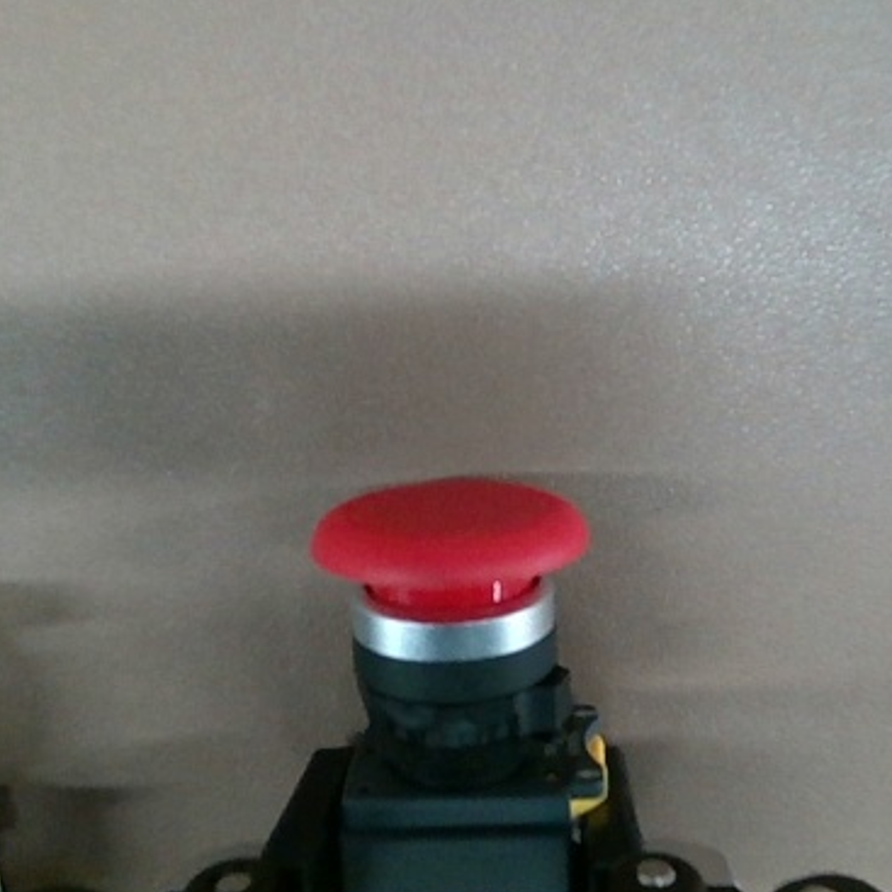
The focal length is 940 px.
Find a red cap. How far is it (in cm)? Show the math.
Location: (460, 548)
Edge pixels: (312, 550), (584, 550)
Size in the image = 584 − 312 = 272 px
Actual size ≈ 3.9 cm
Depth = focal length × actual size ÷ size in the image = 940 × 3.9 ÷ 272 = 13.5 cm
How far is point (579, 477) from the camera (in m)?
0.15
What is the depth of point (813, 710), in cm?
16.1
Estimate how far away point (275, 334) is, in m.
0.15
